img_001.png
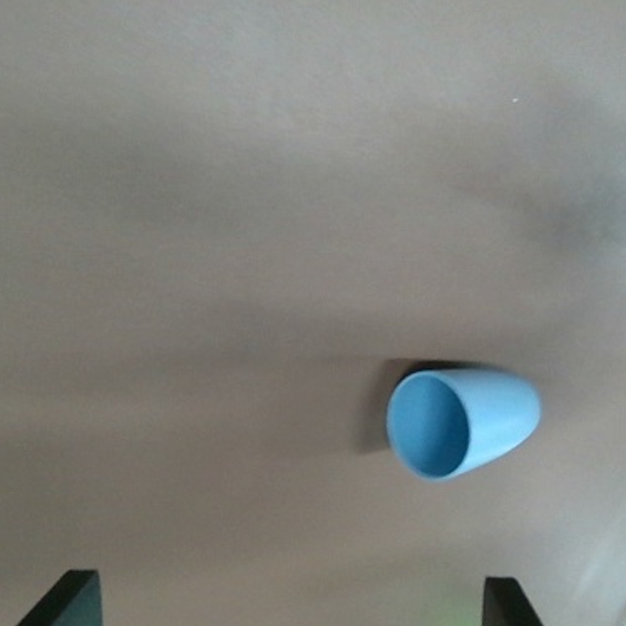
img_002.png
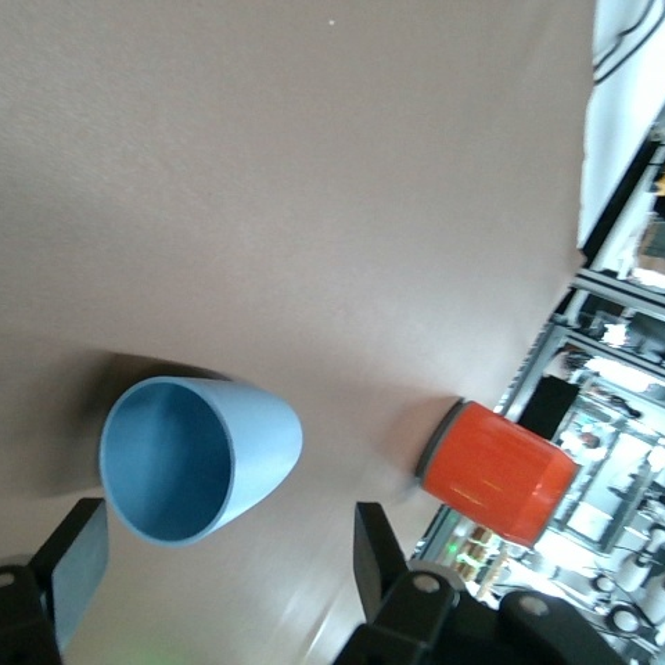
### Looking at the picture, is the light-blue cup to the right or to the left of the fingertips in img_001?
Right

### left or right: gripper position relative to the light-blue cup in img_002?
Right

